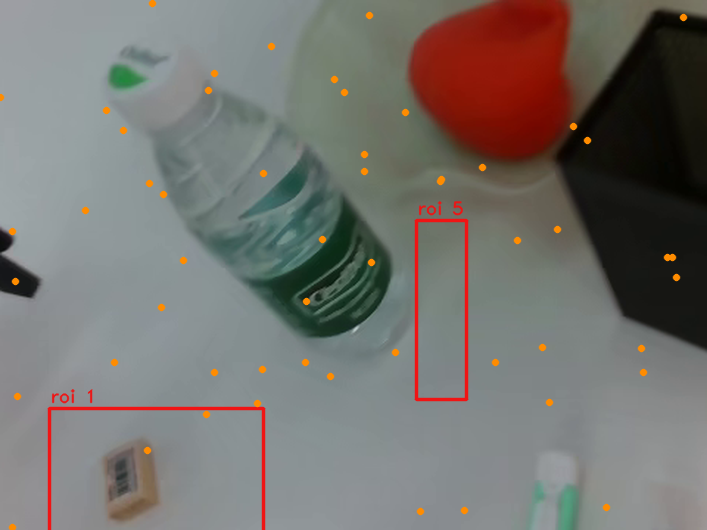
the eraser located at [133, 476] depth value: 0.421m
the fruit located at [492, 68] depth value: 0.404m
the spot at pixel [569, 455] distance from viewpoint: 0.350m
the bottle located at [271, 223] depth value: 0.343m
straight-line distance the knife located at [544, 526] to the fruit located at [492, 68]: 0.200m
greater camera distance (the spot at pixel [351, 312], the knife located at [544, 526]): the spot at pixel [351, 312]
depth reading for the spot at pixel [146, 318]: 0.495m
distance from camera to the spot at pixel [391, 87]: 0.493m
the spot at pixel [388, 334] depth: 0.409m
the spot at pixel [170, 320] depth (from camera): 0.487m
